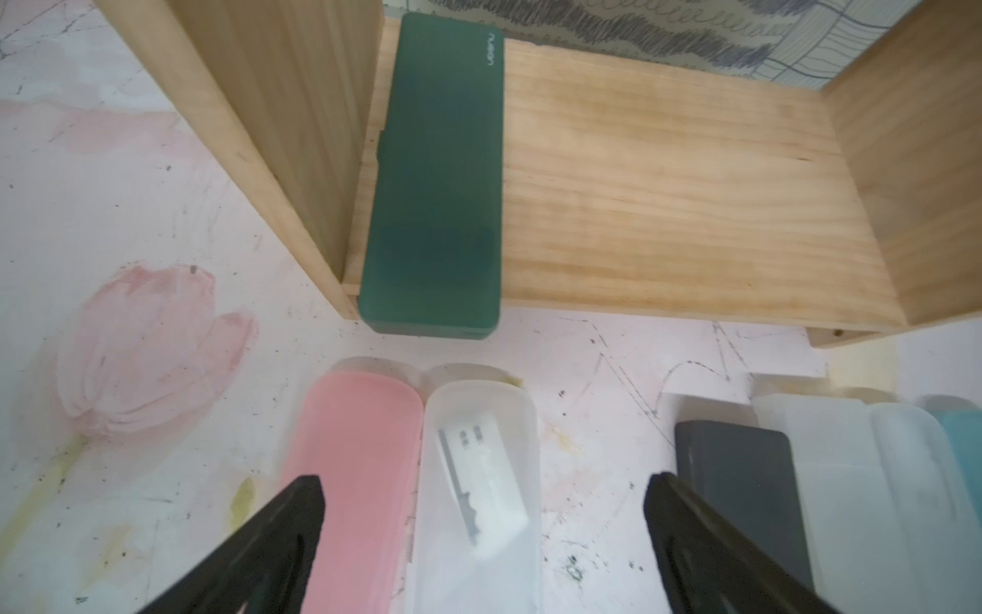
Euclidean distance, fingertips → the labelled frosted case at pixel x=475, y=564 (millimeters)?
Approximately 153 mm
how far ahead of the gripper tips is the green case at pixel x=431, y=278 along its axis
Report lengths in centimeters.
Approximately 9.4 cm
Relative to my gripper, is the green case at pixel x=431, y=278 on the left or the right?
Left
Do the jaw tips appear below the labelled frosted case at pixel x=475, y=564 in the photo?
No
